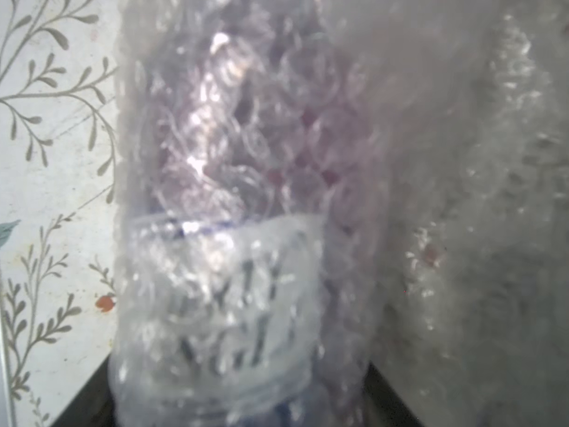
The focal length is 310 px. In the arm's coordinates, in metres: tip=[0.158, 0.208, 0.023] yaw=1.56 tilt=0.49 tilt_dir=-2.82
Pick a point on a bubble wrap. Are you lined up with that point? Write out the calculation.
Bubble wrap: pixel (540, 338)
Where the gripper would land: (251, 319)
Offset right in the picture: about 0.090 m
Offset up in the picture: about 0.003 m
Picture right, in the arm's axes = (cos(yaw), sin(yaw)) = (cos(1.56), sin(1.56)) = (0.011, 1.000)
Picture up, in the arm's axes = (-sin(yaw), cos(yaw)) = (-1.000, 0.011)
Move = offset right * picture right + offset up * picture up = 0.090 * (0.011, 1.000) + 0.003 * (-1.000, 0.011) = (-0.002, 0.090) m
Target = tip + move = (0.158, 0.208) + (-0.002, 0.090) = (0.156, 0.298) m
Distance to move = sqrt((-0.002)^2 + 0.090^2) = 0.090 m
Lined up (within 0.02 m)? 0.090 >= 0.02, so no
